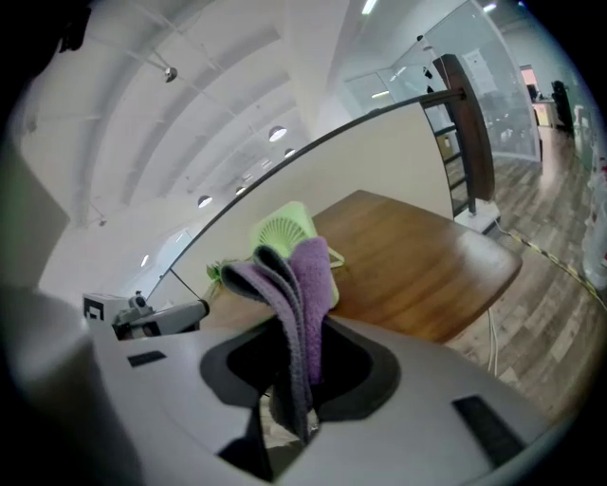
**Point x=356, y=175 or point x=195, y=226, farther from camera?**
Point x=195, y=226

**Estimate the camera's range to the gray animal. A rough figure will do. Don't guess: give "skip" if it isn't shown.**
skip

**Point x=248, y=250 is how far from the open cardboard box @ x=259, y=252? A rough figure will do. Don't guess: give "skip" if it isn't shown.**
skip

**Of point x=173, y=246 and the fan, which has the smaller depth? Don't guess: give "skip" if it isn't shown.**
The fan

**How far is it from the cloth @ x=305, y=292 over to point x=360, y=283? A rough figure will do. Don't guess: give "skip" if it isn't shown.**
15cm

